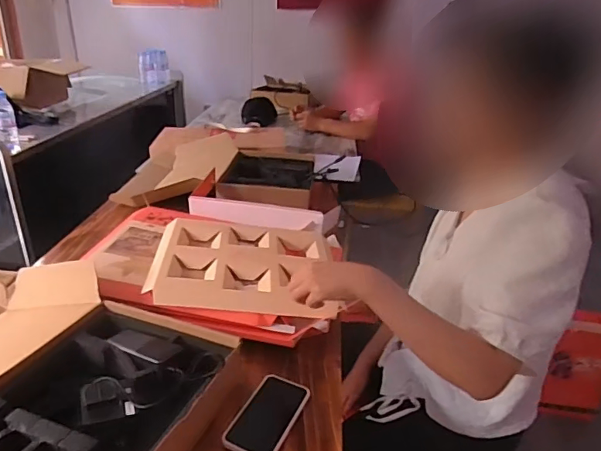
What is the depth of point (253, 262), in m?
0.997
